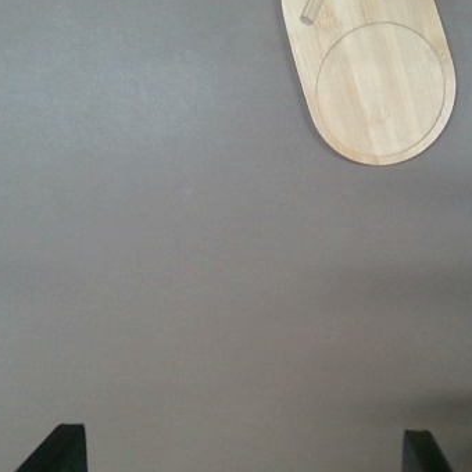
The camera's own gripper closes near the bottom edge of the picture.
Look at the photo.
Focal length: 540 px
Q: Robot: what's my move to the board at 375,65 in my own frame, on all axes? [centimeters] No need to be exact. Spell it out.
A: right: ten centimetres, up: twenty-one centimetres and forward: thirty-five centimetres
